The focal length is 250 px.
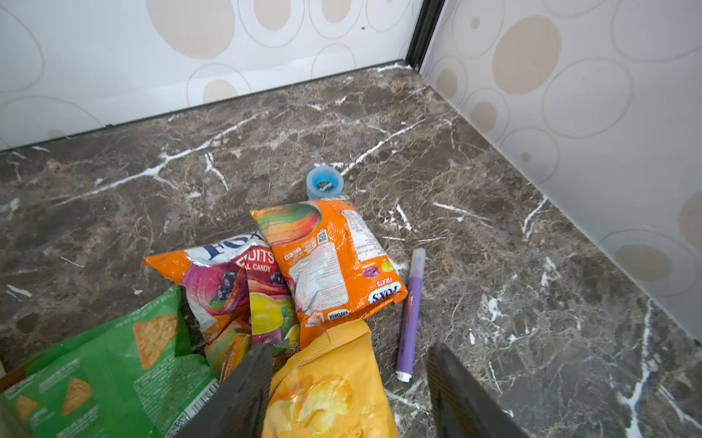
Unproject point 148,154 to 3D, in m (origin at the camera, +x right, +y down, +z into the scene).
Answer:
(-0.267, -0.081, 0.328)

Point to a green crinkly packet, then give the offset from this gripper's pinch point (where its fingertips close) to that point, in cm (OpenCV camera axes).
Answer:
(99, 371), offset (-18.0, 5.3, 8.4)

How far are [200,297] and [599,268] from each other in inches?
19.00

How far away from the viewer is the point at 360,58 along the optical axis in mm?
514

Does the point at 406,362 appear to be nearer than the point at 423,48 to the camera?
Yes

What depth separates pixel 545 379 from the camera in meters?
0.256

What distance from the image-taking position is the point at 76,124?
1.144ft

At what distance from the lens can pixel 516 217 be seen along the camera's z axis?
35.6 cm

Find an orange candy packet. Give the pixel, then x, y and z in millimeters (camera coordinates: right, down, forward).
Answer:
(227, 280), at (-104, 50, 212)

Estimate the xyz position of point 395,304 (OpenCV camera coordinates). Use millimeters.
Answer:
(51, 88, 268)

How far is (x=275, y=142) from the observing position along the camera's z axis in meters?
0.368

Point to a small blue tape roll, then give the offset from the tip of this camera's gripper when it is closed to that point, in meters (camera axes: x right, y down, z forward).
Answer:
(324,183), offset (-0.030, -0.096, 0.234)

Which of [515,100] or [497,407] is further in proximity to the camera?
[515,100]

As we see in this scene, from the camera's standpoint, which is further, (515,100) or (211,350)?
(515,100)

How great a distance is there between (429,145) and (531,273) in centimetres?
22.7

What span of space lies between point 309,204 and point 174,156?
0.709ft

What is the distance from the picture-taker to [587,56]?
0.344 m

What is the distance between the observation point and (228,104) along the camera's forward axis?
393mm

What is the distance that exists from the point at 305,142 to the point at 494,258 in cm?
30.5

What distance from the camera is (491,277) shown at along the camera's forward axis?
1.000 feet
